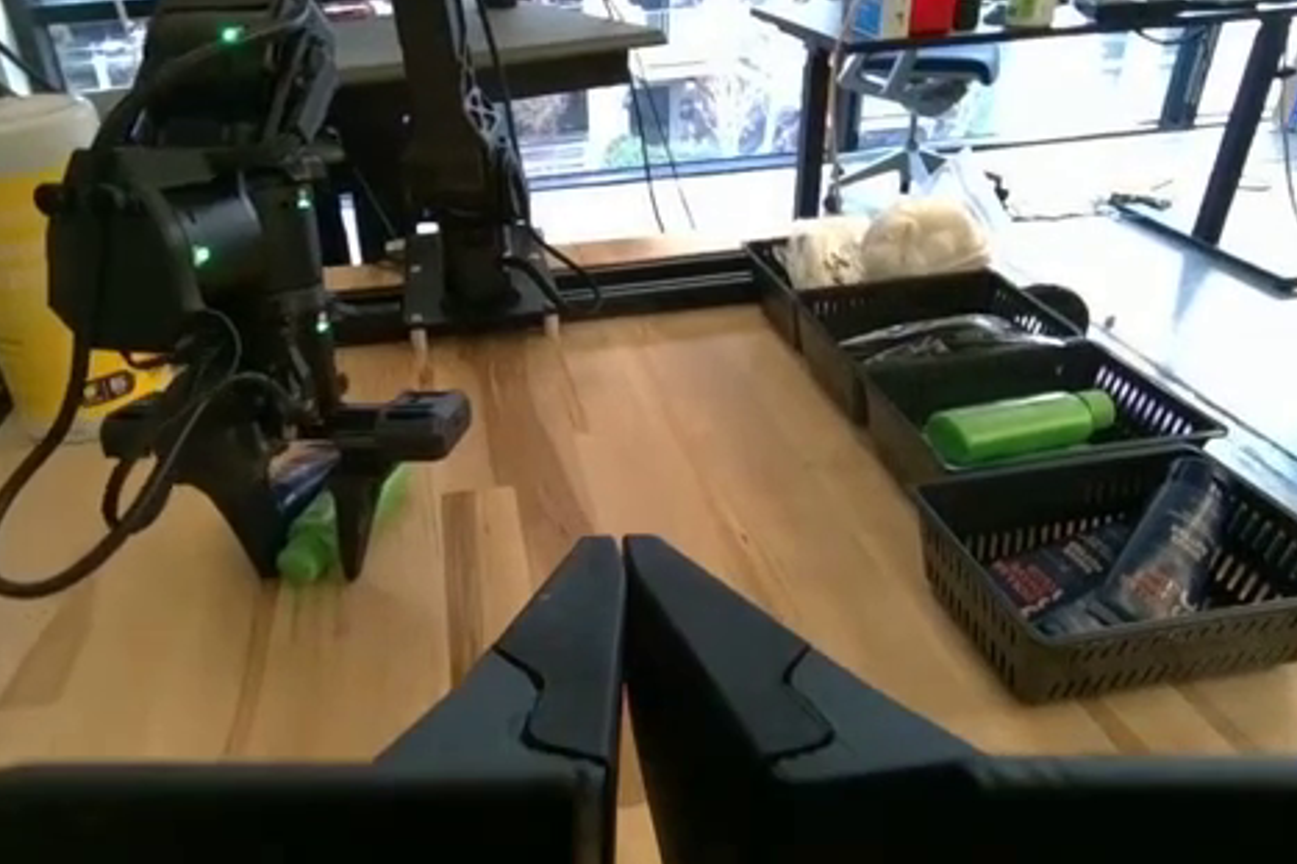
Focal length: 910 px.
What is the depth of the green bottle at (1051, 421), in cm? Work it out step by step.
True size ~ 10.5 cm
Edges: (932, 442), (1116, 411)
Size in pixels = sqrt((1116 - 932)**2 + (442 - 411)**2) = 187 px
Depth = focal length * true size / size in pixels = 910 * 10.5 / 187 = 51.1 cm
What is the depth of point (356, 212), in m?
1.077
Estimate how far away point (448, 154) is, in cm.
64.7
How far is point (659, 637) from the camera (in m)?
0.082
